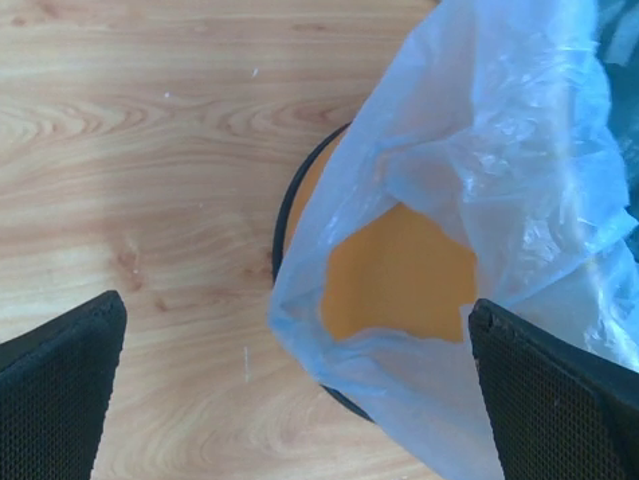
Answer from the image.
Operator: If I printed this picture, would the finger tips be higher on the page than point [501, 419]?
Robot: yes
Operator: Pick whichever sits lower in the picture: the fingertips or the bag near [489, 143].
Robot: the fingertips
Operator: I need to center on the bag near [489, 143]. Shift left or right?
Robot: right
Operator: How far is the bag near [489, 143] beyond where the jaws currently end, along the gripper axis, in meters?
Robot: 0.031 m
